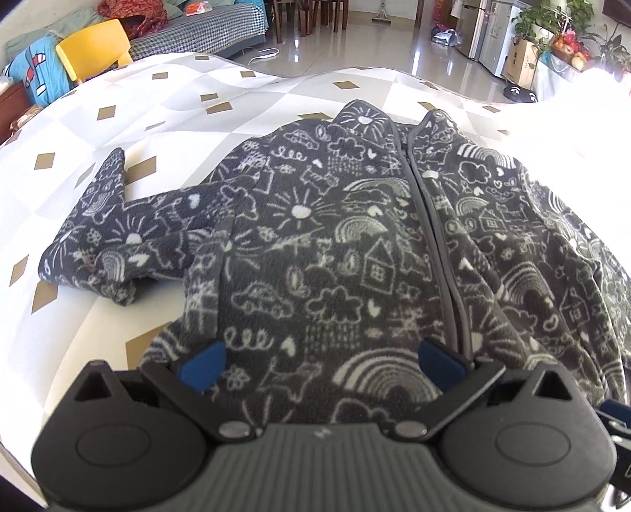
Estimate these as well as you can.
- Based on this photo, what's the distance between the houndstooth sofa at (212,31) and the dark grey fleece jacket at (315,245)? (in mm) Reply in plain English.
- The distance of the houndstooth sofa at (212,31) from the dark grey fleece jacket at (315,245) is about 1632 mm.
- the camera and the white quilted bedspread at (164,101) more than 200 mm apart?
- Yes
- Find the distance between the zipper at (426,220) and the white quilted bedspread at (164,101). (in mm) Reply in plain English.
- The zipper at (426,220) and the white quilted bedspread at (164,101) are 658 mm apart.
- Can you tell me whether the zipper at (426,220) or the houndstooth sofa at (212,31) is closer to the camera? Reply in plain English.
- Checking the zipper at (426,220) against the houndstooth sofa at (212,31), the one with less depth is the zipper.
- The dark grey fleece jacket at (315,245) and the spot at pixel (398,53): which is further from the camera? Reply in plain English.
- For the dark grey fleece jacket at (315,245) versus the spot at pixel (398,53), the deeper object is the spot at pixel (398,53).
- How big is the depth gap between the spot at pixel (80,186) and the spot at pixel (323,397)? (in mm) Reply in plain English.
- The depth of the spot at pixel (80,186) exceeds that of the spot at pixel (323,397) by 207 mm.
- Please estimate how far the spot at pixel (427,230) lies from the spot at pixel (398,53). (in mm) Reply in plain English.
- distance from the spot at pixel (427,230) to the spot at pixel (398,53) is roughly 2501 mm
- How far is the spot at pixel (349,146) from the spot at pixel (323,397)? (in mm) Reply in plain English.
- The estimated distance from the spot at pixel (323,397) to the spot at pixel (349,146) is 228 mm.
